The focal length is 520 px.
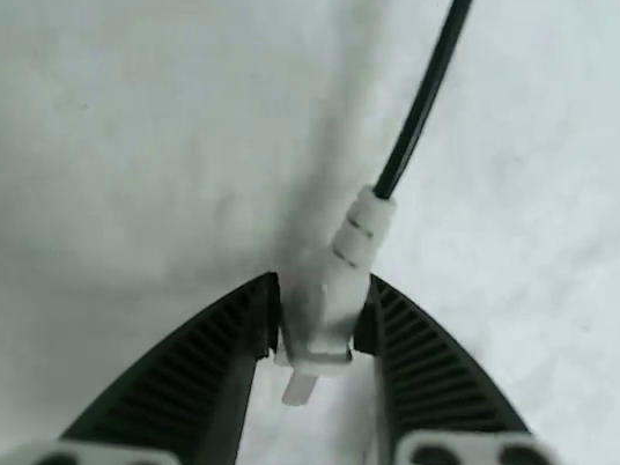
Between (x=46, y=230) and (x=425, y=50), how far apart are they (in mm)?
101

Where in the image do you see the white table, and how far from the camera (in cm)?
(101, 113), 12.0 cm

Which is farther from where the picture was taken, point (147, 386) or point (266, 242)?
point (266, 242)

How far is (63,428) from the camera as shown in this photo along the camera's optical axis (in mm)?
159

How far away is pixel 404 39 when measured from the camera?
10.9 cm

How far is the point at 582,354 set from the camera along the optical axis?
0.141 m

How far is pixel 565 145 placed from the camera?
11.6 centimetres

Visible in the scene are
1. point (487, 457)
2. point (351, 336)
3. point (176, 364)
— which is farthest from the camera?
point (351, 336)

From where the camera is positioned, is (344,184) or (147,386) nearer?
(147,386)

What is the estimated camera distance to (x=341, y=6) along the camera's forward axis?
0.352 ft

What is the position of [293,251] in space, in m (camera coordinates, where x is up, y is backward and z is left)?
(-0.005, -0.132, 0.004)

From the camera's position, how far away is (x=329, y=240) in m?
0.130

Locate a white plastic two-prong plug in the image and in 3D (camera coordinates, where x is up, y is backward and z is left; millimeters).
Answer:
[326, 312], at (-18, -118, -4)

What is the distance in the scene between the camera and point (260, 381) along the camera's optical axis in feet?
0.488

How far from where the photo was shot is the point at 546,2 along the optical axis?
0.104m

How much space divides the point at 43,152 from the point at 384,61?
0.082m

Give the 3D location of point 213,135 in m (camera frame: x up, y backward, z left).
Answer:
(0.022, -0.121, 0.022)

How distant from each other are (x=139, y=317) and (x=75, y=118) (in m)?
0.054

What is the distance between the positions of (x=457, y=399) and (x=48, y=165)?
105mm
